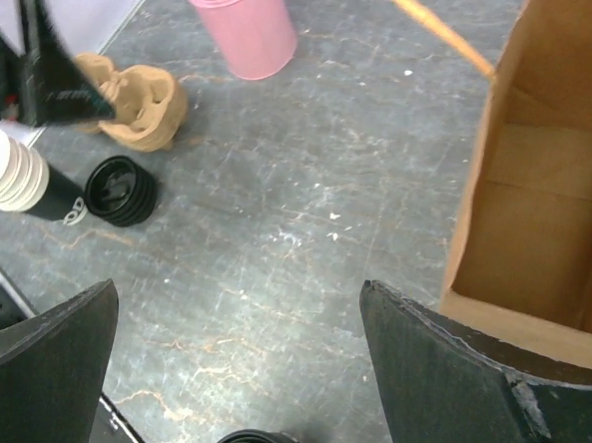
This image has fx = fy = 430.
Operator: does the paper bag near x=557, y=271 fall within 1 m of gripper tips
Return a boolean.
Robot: true
